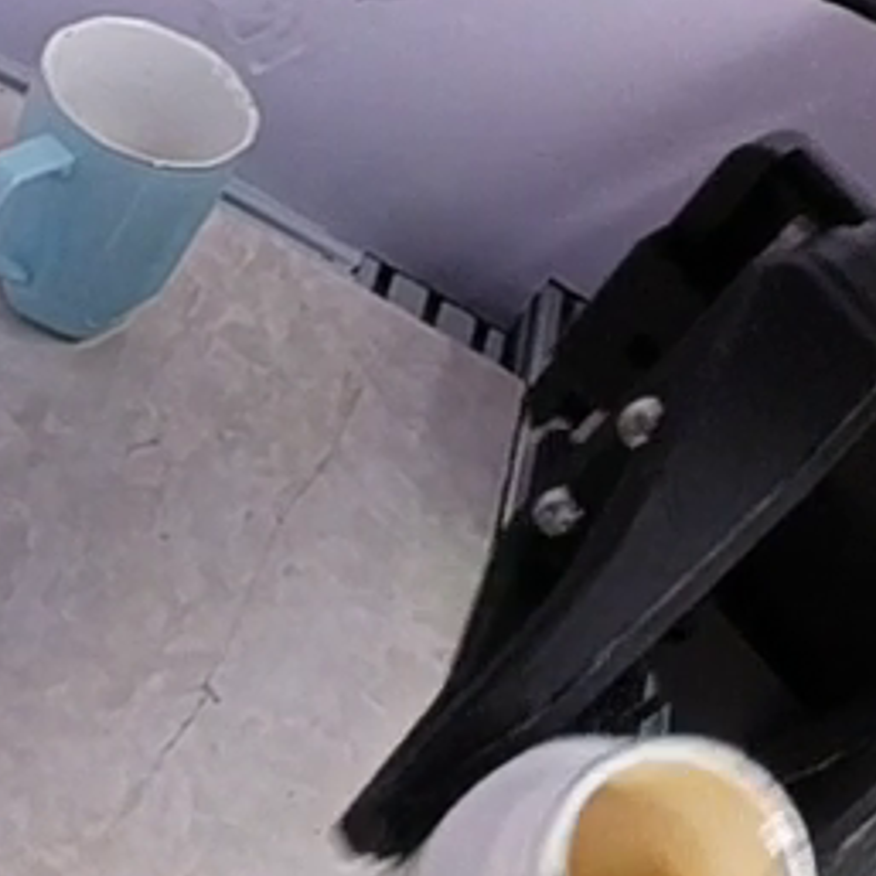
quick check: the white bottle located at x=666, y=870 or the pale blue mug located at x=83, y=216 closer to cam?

the white bottle

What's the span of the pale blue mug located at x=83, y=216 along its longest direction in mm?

127 mm

